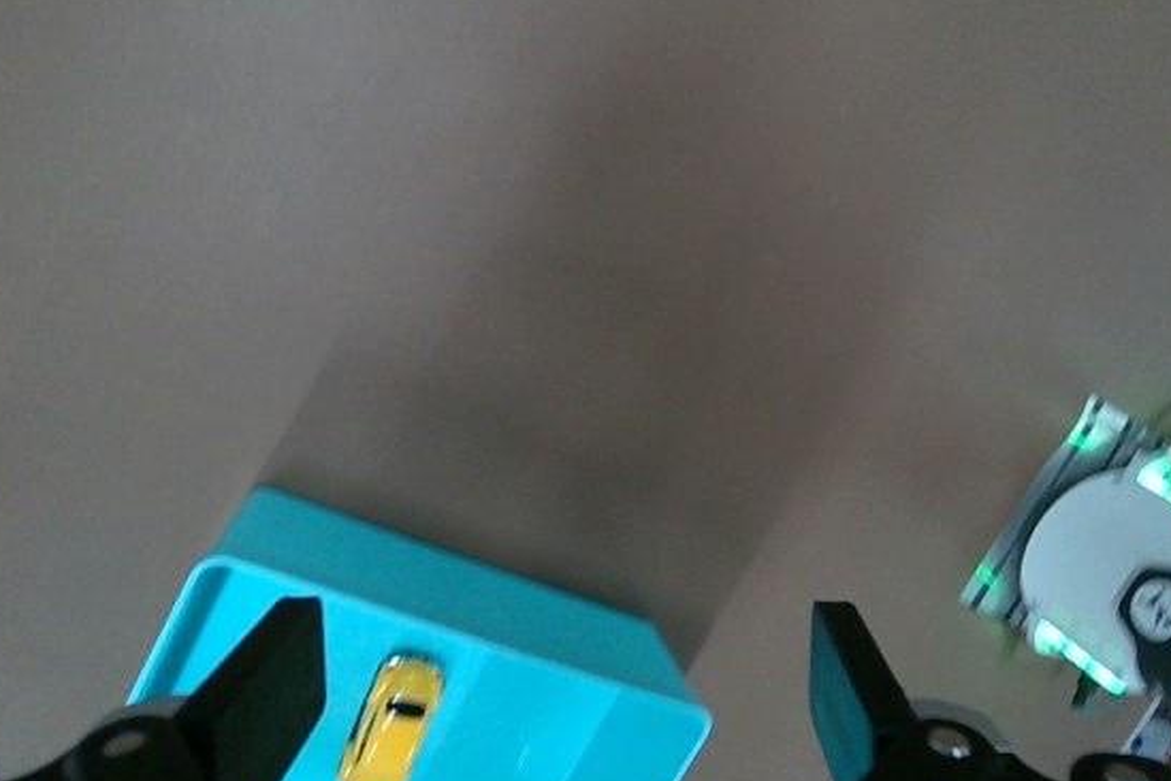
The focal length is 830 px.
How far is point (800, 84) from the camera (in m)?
0.526
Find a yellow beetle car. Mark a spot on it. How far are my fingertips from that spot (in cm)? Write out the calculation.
Where the fingertips would meet: at (571, 616), depth ≈ 16.4 cm
Yellow beetle car: at (391, 722), depth ≈ 53.9 cm
Ahead = object depth - fingertip depth = 53.9 - 16.4 = 37.5 cm
Right of the fingertips ≈ -14.2 cm
Down from the fingertips ≈ 21.3 cm
Total distance = √(ahead² + right² + down²) = √(37.5² + (-14.2)² + 21.3²) = 45.4 cm
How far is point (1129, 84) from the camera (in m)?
0.580
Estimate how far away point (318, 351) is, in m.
0.502
